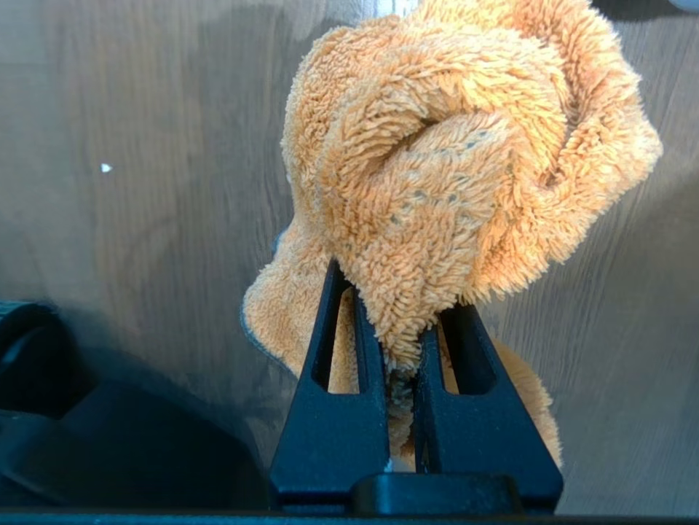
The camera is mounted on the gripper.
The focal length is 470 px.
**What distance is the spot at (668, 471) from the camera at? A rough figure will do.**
55 cm

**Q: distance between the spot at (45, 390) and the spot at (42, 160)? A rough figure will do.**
22 cm

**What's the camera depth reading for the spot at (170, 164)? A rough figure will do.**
41 cm

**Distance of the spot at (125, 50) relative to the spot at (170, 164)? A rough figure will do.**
9 cm

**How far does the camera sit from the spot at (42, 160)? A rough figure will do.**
41 cm

